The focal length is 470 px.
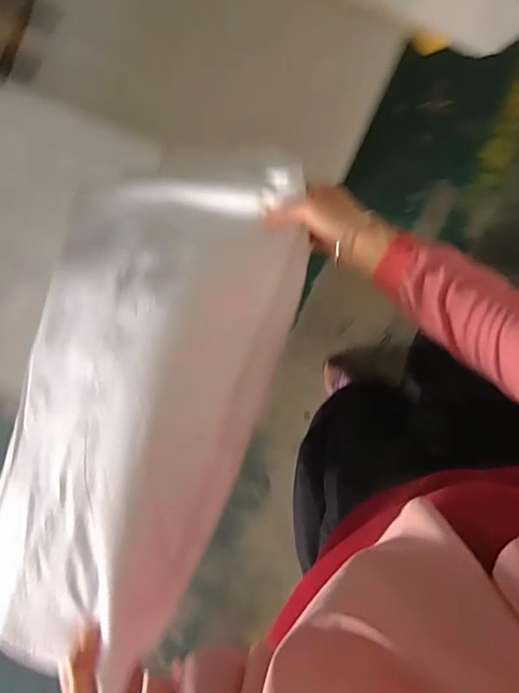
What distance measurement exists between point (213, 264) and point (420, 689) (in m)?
0.373

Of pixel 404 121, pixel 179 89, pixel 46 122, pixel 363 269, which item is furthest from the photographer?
pixel 404 121

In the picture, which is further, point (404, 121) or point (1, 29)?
point (404, 121)

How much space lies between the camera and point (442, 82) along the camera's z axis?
124.0cm

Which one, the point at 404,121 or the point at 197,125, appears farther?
the point at 404,121

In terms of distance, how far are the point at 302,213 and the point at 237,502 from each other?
1.191 m

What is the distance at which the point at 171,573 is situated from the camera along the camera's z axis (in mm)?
448

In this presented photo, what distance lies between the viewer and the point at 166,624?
45.8 cm

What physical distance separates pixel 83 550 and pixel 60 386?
0.598 ft

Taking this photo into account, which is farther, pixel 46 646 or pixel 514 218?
pixel 514 218

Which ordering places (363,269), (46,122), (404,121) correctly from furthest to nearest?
(404,121) > (46,122) > (363,269)

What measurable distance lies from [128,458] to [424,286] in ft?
1.004

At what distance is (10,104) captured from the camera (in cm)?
69.3

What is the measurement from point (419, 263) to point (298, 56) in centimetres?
57.2

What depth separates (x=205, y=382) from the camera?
1.477ft

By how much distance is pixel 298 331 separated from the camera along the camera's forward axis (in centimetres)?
136.7

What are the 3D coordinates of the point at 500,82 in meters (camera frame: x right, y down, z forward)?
(0.654, -0.715, 1.192)

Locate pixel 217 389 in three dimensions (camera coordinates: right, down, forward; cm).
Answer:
(-3.9, 3.9, 44.9)

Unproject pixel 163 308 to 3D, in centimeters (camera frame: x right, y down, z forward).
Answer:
(-9.0, -3.7, 45.4)

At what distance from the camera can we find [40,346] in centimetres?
58.6

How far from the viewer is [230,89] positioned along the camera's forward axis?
788mm

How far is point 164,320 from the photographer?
0.452 metres

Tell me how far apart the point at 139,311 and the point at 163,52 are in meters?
0.498
